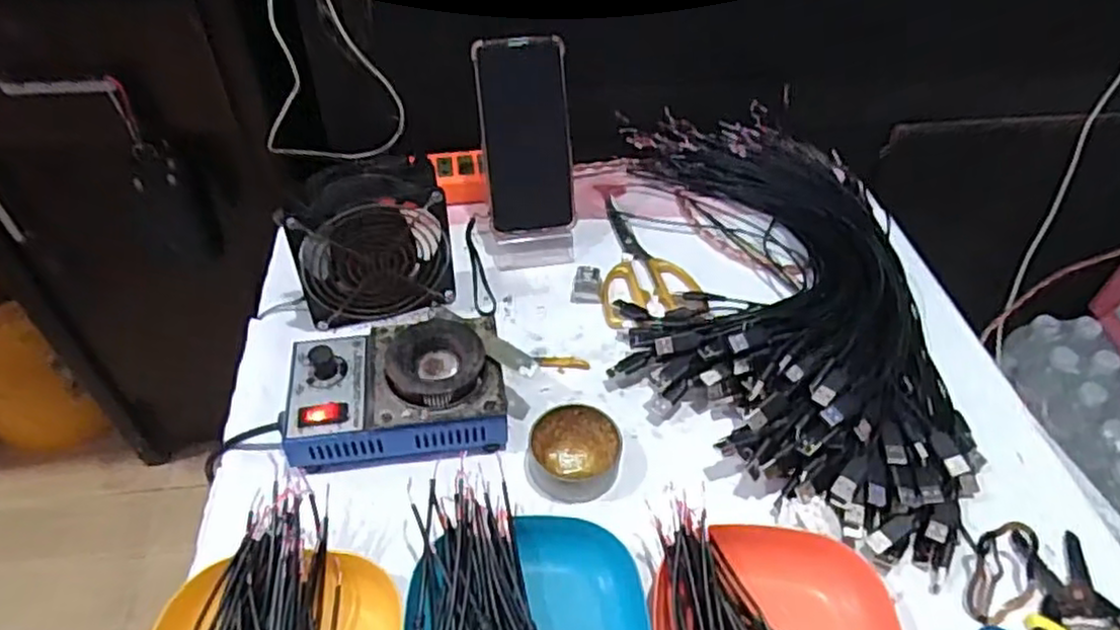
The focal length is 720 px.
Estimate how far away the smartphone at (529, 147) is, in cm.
63.8
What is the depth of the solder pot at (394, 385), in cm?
51.6
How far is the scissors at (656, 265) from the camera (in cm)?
66.6
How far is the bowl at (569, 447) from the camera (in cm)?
50.9
